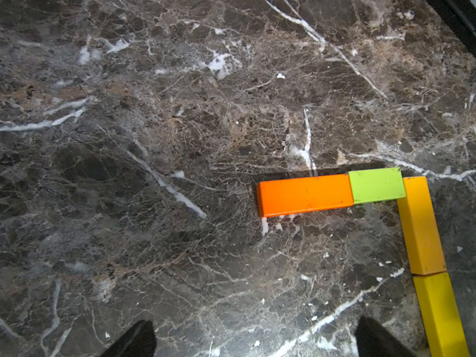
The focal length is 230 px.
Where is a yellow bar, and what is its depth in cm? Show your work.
Pixel: (450, 353)
Edges: (426, 333), (461, 324)
Size in the image = √((461 − 426)² + (333 − 324)²) = 36 px
True size ≈ 3.4 cm
Distance = focal length × true size ÷ size in the image = 230 × 3.4 ÷ 36 = 21.7 cm
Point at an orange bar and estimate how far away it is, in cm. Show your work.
Pixel: (286, 197)
Edges: (302, 178), (306, 211)
Size in the image = √((306 − 302)² + (211 − 178)²) = 33 px
True size ≈ 2.9 cm
Distance = focal length × true size ÷ size in the image = 230 × 2.9 ÷ 33 = 20.2 cm
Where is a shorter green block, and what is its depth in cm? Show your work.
Pixel: (377, 185)
Edges: (375, 169), (379, 200)
Size in the image = √((379 − 375)² + (200 − 169)²) = 31 px
True size ≈ 3.0 cm
Distance = focal length × true size ÷ size in the image = 230 × 3.0 ÷ 31 = 22.3 cm
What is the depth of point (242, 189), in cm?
21.0
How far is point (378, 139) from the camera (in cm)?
25.2
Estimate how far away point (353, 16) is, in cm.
27.5
